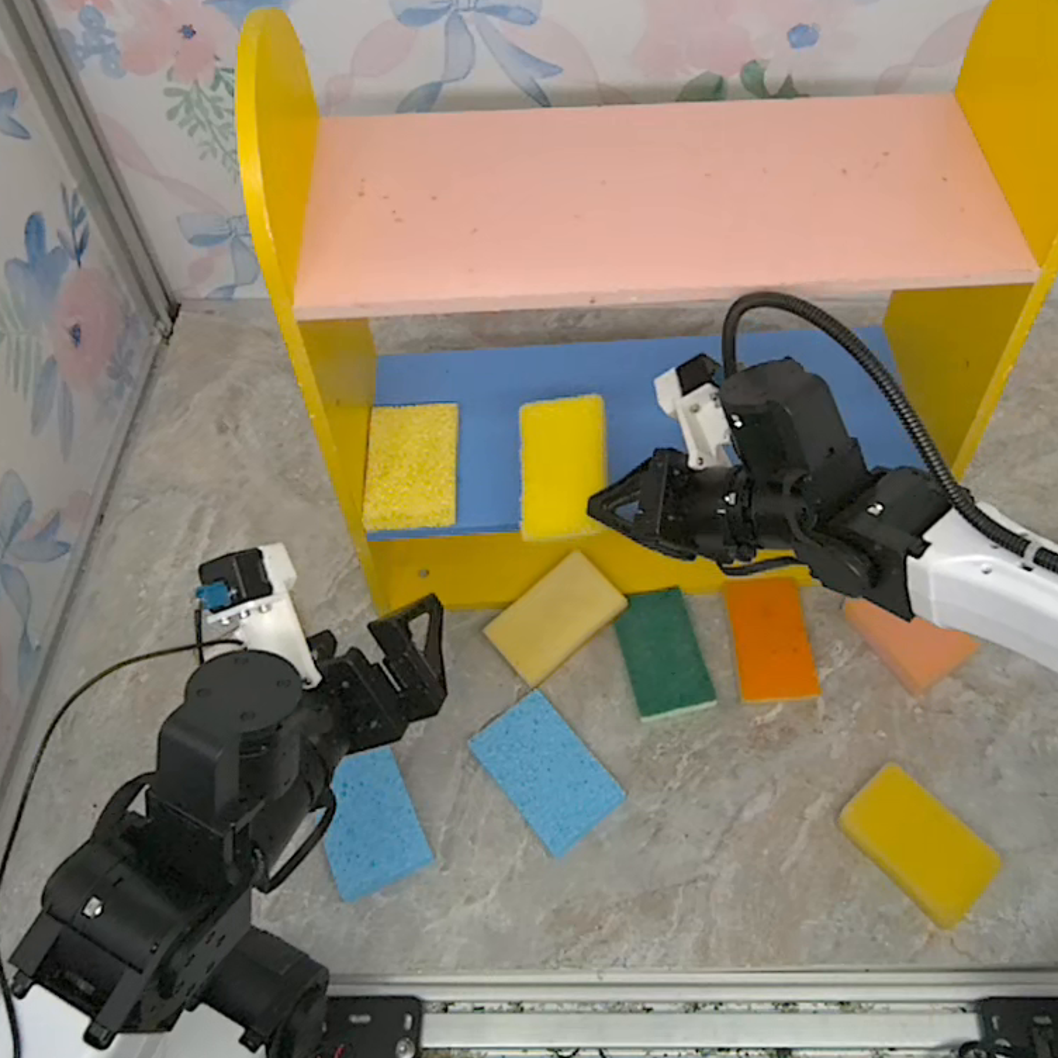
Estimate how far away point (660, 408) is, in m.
0.79
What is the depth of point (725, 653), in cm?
95.7
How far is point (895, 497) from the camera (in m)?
0.62
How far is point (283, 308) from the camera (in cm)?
66.4
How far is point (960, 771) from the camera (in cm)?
88.9
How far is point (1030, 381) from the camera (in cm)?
117.1
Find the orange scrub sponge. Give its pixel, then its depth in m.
(773, 628), 0.962 m
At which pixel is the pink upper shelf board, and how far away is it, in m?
(912, 217), 0.886 m
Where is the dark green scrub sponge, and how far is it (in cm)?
(656, 638), 94.6 cm
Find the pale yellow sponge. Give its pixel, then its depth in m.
(571, 604), 0.961 m
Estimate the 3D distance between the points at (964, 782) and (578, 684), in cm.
33.8
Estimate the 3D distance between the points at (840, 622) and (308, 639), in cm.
49.7
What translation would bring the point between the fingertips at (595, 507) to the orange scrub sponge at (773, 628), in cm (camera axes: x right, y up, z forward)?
16.1, -12.4, 14.8
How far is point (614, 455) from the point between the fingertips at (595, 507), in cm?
4.6
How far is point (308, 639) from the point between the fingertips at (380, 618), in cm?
5.0
